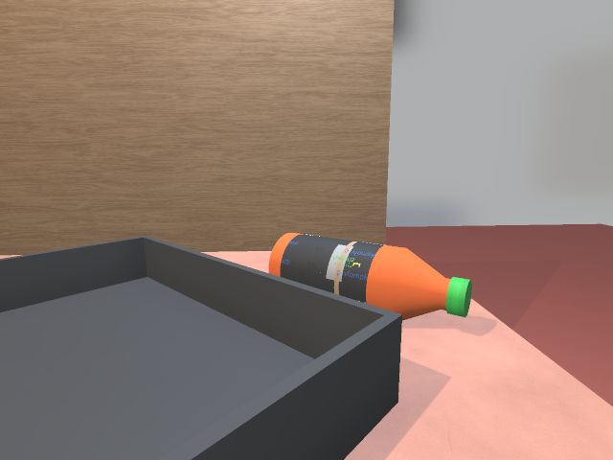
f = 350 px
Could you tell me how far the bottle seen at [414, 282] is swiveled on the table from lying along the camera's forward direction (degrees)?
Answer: 55 deg.
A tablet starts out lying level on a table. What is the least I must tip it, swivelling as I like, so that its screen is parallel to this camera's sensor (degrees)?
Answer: 79 deg.
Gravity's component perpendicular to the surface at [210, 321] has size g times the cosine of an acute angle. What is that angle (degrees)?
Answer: 0 deg.
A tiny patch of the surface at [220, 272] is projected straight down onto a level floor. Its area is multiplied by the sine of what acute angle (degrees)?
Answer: 0 deg.
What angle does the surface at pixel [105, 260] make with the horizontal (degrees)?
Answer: 90 deg.
